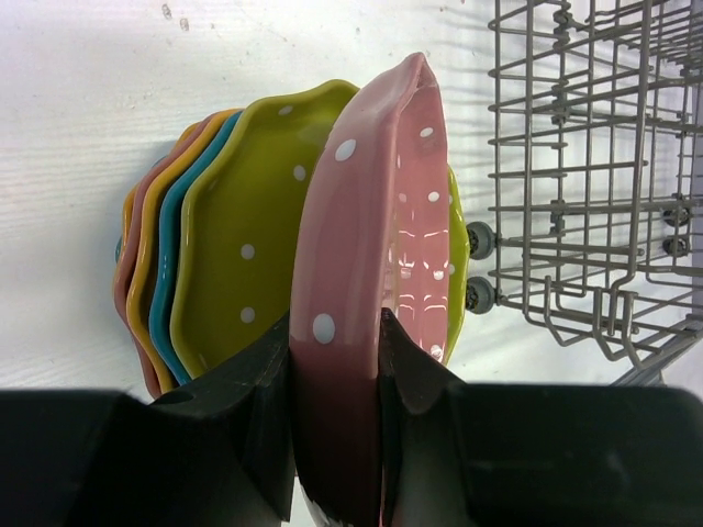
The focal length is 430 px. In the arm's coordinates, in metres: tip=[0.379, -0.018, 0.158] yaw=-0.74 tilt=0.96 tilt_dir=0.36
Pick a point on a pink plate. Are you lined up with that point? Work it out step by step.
Pink plate: at (371, 253)
Going straight down, the gripper lands at: (270, 297)
Gap right in the image ≈ -0.015 m (as if seen from straight overhead; perspective puts the point's pixel right of the landing spot)
Gap up in the image ≈ 0.023 m
Image right, in the arm's axes = (cos(yaw), sin(yaw)) = (cos(-0.74), sin(-0.74)) = (0.738, -0.674)
Image up, in the arm's axes = (-sin(yaw), cos(yaw)) = (0.674, 0.738)
Move = gap right · image right + gap up · image up = -0.015 · (0.738, -0.674) + 0.023 · (0.674, 0.738) = (0.004, 0.027) m
Goal = tip + move = (0.379, -0.018) + (0.004, 0.027) = (0.383, 0.009) m
Length of the move = √(0.004² + 0.027²) = 0.027 m
Lined up (within 0.02 m)? 0.027 ≥ 0.02, so no
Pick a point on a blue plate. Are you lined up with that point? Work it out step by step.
Blue plate: at (169, 216)
Going straight down, the gripper lands at: (270, 297)
Gap right in the image ≈ -0.044 m
Gap up in the image ≈ 0.036 m
Image right, in the arm's axes = (cos(yaw), sin(yaw)) = (cos(-0.74), sin(-0.74)) = (0.738, -0.674)
Image up, in the arm's axes = (-sin(yaw), cos(yaw)) = (0.674, 0.738)
Move = gap right · image right + gap up · image up = -0.044 · (0.738, -0.674) + 0.036 · (0.674, 0.738) = (-0.008, 0.056) m
Goal = tip + move = (0.379, -0.018) + (-0.008, 0.056) = (0.371, 0.038) m
Length of the move = √((-0.008)² + 0.056²) = 0.057 m
Lined up (within 0.02 m)? 0.057 ≥ 0.02, so no
